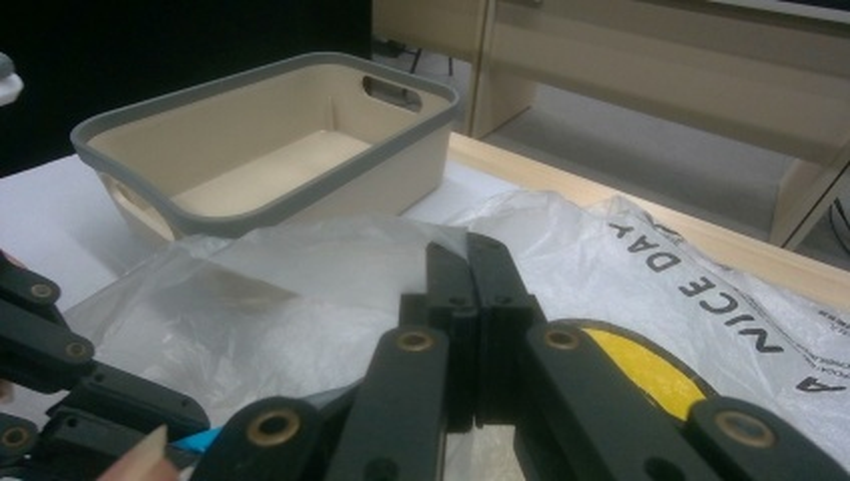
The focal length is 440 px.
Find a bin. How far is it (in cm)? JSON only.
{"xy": [249, 151], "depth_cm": 45.2}
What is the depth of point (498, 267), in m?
0.094
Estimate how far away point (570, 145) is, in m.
2.011
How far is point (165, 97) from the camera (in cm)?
36.3
